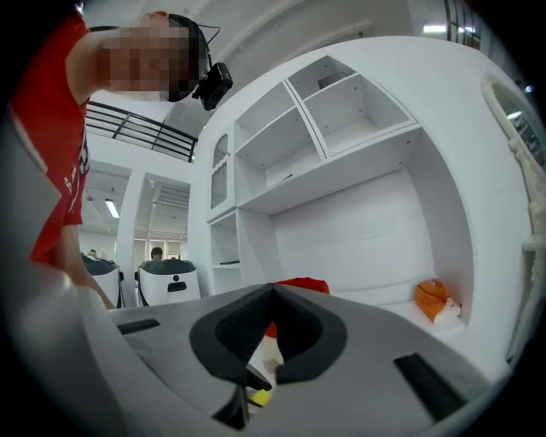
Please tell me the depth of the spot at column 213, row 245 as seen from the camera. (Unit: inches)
26.0 in.
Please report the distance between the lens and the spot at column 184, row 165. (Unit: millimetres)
1905 mm.
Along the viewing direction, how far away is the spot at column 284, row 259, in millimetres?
619 mm.
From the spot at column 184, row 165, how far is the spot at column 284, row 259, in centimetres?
235.2 cm.
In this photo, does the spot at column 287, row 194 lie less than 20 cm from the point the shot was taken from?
Nope.
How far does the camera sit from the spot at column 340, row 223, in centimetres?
48.1 cm.
